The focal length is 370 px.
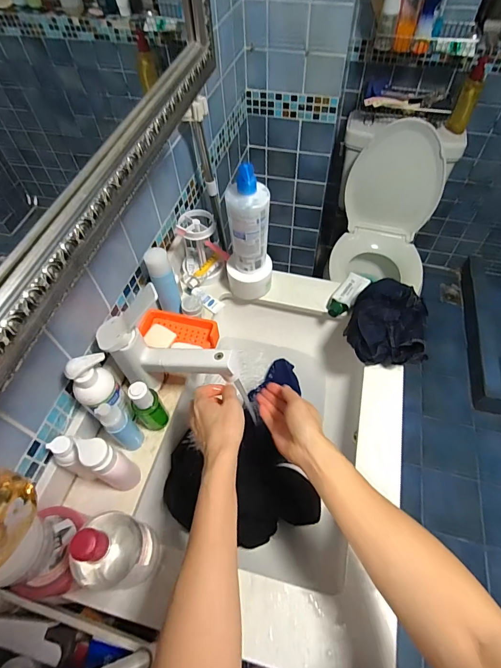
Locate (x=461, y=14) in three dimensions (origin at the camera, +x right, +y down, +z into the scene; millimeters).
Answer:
(651, -987, 1045)

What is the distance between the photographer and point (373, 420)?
591 millimetres

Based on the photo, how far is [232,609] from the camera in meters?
0.349

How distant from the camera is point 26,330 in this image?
0.222m

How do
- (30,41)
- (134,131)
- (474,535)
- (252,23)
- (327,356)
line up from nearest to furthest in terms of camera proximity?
(134,131), (327,356), (252,23), (474,535), (30,41)

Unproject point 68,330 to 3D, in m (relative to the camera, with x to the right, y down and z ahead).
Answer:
(-0.246, -0.007, 0.506)

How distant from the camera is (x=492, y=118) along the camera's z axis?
1.255 meters

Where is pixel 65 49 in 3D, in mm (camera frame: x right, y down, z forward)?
(-755, -1169, 1446)

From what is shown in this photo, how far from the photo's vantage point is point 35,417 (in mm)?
477

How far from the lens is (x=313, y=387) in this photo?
2.468ft

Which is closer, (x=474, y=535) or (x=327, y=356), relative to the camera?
(x=327, y=356)

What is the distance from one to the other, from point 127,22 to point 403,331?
1.566m

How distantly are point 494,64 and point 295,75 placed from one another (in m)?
0.746

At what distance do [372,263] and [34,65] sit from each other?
1.642 meters

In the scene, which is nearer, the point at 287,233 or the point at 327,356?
the point at 327,356

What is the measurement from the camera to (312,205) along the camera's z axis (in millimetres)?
1255

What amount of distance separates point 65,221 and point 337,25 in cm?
92.5

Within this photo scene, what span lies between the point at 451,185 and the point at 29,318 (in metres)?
1.738

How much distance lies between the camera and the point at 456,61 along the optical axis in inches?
45.90

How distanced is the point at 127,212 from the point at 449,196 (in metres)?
1.503

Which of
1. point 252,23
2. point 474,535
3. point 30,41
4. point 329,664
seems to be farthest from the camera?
point 30,41

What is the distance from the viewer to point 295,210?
128.9cm

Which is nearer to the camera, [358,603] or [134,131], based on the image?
[134,131]
